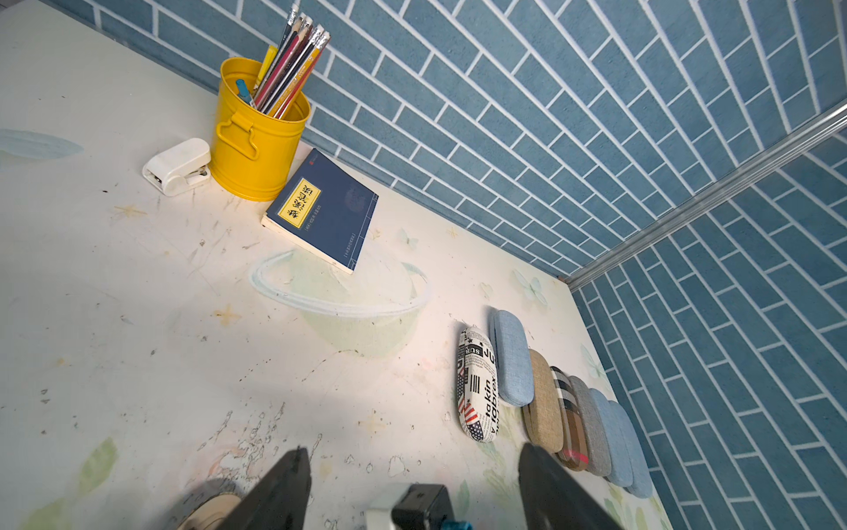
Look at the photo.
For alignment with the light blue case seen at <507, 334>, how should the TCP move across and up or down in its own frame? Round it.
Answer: Right by 6 inches, down by 8 inches.
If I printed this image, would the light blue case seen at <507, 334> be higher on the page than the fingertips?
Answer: Yes.
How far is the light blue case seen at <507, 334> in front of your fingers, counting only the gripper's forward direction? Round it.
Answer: 14 inches.
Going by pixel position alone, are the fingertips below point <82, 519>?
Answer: No.
